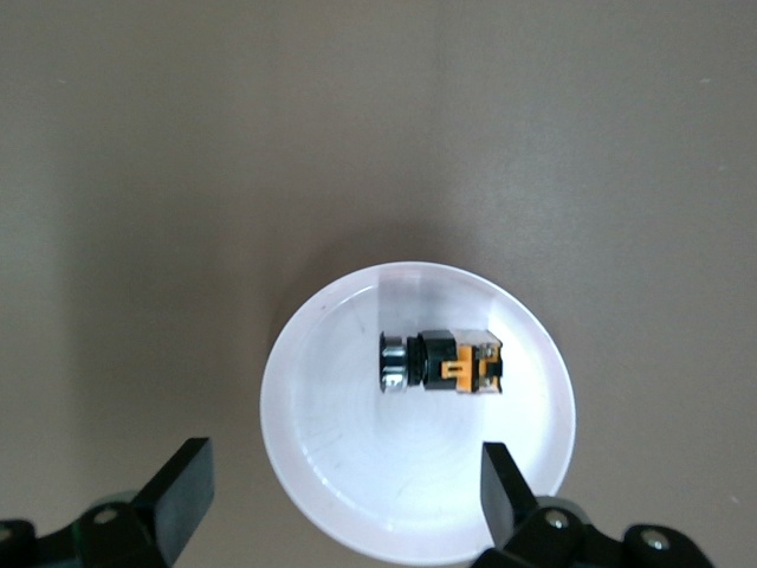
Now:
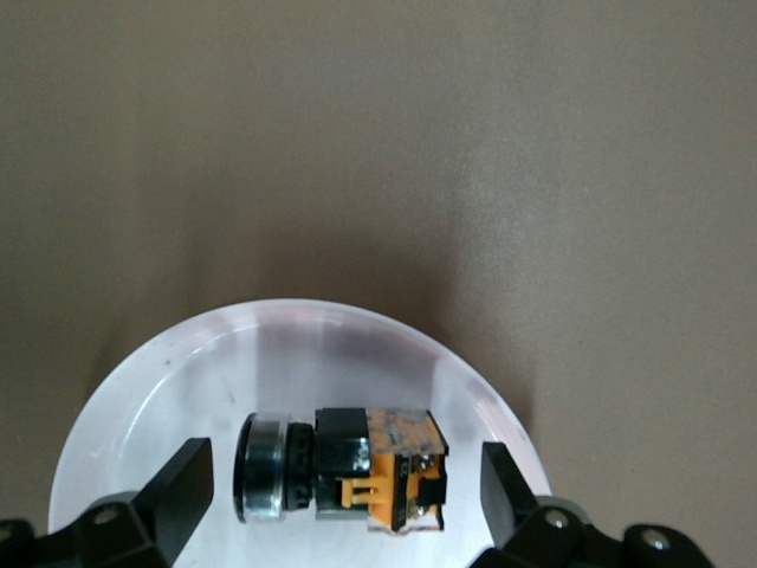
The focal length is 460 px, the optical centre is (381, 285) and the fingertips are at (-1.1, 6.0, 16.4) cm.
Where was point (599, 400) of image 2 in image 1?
[599, 320]
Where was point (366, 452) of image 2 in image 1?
[455, 347]
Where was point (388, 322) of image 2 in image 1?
[462, 273]
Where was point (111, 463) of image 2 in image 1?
[292, 372]
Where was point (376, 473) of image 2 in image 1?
[461, 359]
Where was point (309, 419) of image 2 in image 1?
[416, 336]
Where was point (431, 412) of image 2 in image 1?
[489, 330]
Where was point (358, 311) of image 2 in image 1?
[443, 267]
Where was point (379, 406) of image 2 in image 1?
[457, 328]
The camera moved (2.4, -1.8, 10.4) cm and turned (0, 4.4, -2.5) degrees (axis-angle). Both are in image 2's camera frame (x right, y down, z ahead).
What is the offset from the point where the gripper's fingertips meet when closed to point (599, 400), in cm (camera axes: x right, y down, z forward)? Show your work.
Match in image 1: (599, 320)
Lens distortion: small
With the camera's turn undone = (599, 320) rotated by (0, -4.4, 2.5) degrees = (556, 327)
Disparity in y = 327 - 400 = -73 px
Pixels from centre = 327 - 285 = 42 px
Depth = (focal length × move down - pixels from centre × move ahead) / disparity = (460 × (-1.8) - 42 × 10.4) / (-73) = (-828 - 436.8) / (-73) = -1264.8 / (-73) = 17.3 cm
Right of the camera = (x - centre x) × depth / focal length = (599 - 381) × 17.3 / 460 = 8.2 cm
Down from the camera = (y - centre y) × depth / focal length = (400 - 285) × 17.3 / 460 = 4.3 cm
Offset = (right, down, depth) - fingertips = (8.2, 4.3, 17.3) - (-1.1, 6.0, 16.4) = (9.3, -1.7, 0.9) cm
Between the fingers? no
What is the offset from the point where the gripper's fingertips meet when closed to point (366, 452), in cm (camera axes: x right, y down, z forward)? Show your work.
Match in image 1: (455, 347)
Lens distortion: small
With the camera's turn undone = (455, 347) rotated by (0, -4.4, 2.5) degrees = (416, 349)
Disparity in y = 349 - 452 = -103 px
Pixels from centre = 349 - 285 = 64 px
Depth = (focal length × move down - pixels from centre × move ahead) / disparity = (460 × (-1.8) - 64 × 10.4) / (-103) = (-828 - 665.6) / (-103) = -1493.6 / (-103) = 14.5 cm
Right of the camera = (x - centre x) × depth / focal length = (366 - 381) × 14.5 / 460 = -0.5 cm
Down from the camera = (y - centre y) × depth / focal length = (452 - 285) × 14.5 / 460 = 5.3 cm
Offset = (right, down, depth) - fingertips = (-0.5, 5.3, 14.5) - (-1.1, 6.0, 16.4) = (0.6, -0.7, -1.9) cm
Between the fingers? yes
